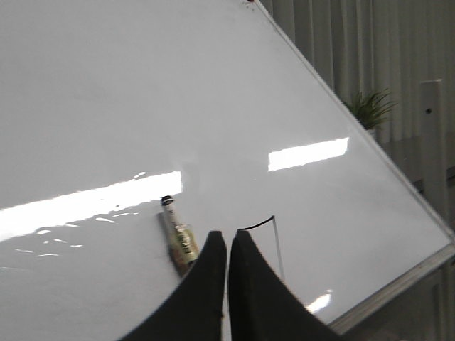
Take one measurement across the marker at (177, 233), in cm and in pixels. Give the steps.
Physical span ≈ 2.8 cm
Endpoints: (168, 237), (190, 229)
Span in the image = √((190 - 168)² + (237 - 229)²) = 23 px
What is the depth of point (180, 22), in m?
0.664
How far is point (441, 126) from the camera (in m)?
0.654
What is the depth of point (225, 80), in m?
0.623
